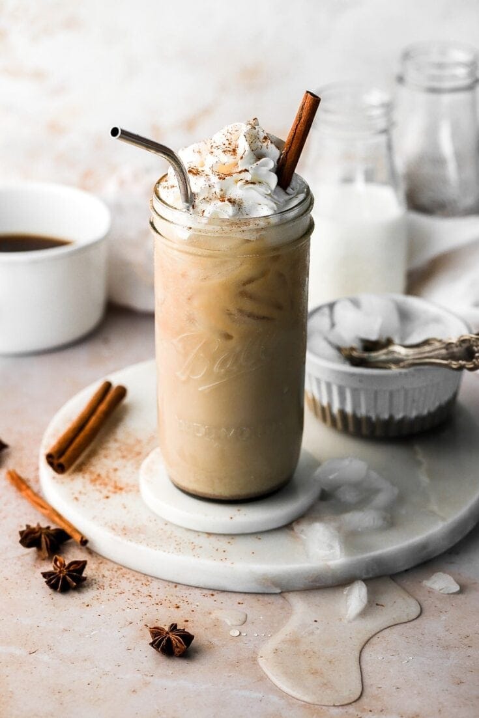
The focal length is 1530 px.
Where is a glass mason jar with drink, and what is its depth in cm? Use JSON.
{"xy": [231, 319], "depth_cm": 81.7}
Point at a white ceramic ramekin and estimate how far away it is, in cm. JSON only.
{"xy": [384, 388], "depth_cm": 92.1}
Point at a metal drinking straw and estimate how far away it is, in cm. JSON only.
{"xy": [161, 153], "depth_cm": 77.9}
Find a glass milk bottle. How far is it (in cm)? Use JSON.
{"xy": [354, 197], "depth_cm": 112.6}
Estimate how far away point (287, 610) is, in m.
0.829
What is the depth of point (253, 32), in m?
1.274
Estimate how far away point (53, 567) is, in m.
0.847
